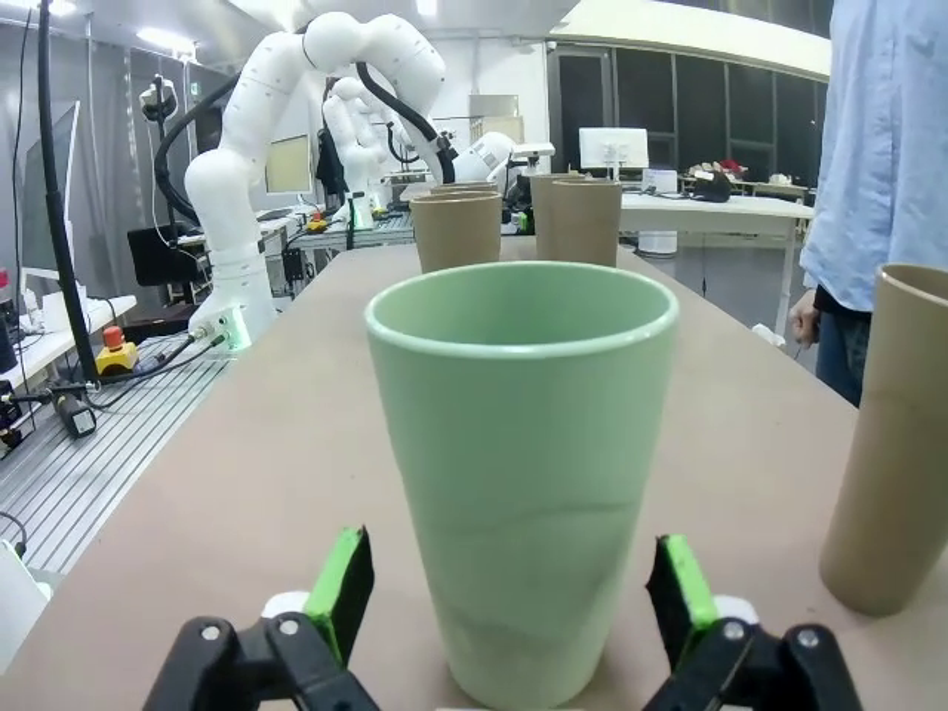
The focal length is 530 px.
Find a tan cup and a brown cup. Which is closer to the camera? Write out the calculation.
Tan cup: pixel (455, 222), depth ≈ 45.8 cm
Brown cup: pixel (587, 208), depth ≈ 59.5 cm
Depths: 45.8 < 59.5
Answer: tan cup
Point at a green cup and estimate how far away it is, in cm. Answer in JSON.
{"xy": [522, 371], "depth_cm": 11.3}
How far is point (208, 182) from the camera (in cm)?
80.9
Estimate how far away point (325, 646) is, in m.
0.08
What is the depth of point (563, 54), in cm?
526.5
